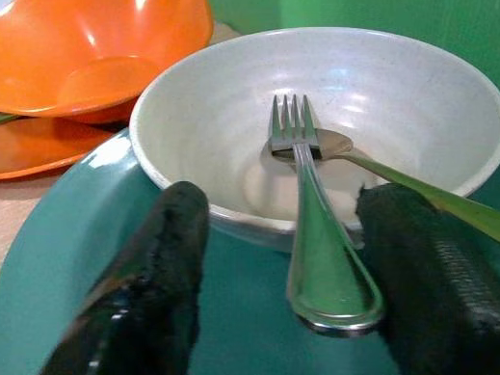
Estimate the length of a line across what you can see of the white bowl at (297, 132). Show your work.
Real span ≈ 13.8 cm
Endpoints: (149, 177), (485, 76)
Span in pixels = sqrt((485 - 149)^2 + (177 - 76)^2) = 351 px
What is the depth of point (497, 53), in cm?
18.7
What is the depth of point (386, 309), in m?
0.075
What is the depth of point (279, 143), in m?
0.205
